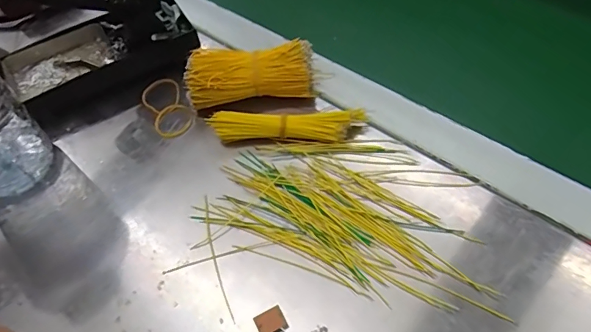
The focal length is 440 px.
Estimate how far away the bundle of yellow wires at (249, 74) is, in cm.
35.8
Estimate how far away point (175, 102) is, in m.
0.38
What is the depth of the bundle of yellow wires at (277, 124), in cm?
33.7
